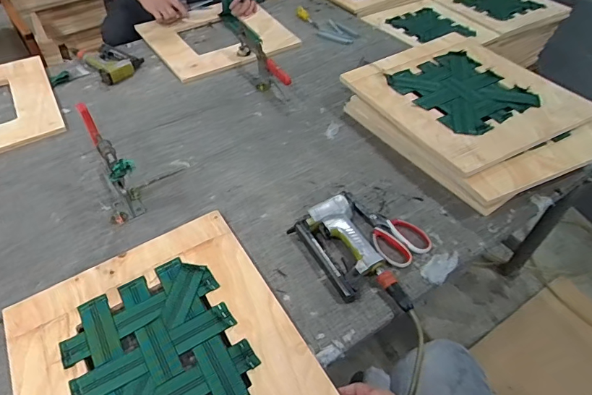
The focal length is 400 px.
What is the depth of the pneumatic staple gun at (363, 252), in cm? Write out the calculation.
Edge pixels: (316, 204), (408, 311)
Real size ≈ 25.6 cm
Apparent size = √((408 − 316)² + (311 − 204)²) = 141 px
Distance = focal length × real size ÷ apparent size = 400 × 25.6 ÷ 141 = 72.6 cm
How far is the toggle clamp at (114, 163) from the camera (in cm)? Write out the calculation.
Edge pixels: (83, 103), (123, 223)
Real size ≈ 23.5 cm
Apparent size = √((123 − 83)² + (223 − 103)²) = 126 px
Distance = focal length × real size ÷ apparent size = 400 × 23.5 ÷ 126 = 74.6 cm
